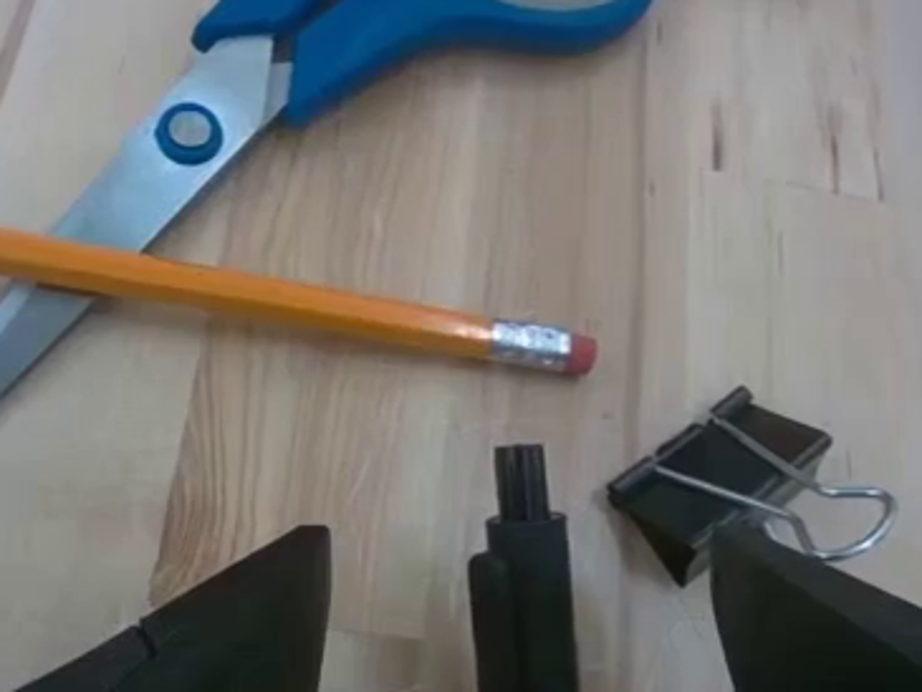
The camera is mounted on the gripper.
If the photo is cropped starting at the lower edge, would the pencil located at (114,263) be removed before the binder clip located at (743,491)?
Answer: no
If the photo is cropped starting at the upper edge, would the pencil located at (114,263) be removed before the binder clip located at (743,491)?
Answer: yes
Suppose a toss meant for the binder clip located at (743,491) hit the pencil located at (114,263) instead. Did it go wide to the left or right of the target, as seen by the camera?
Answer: left
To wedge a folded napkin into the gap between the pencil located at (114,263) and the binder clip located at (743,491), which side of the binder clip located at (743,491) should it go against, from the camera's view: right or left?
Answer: left
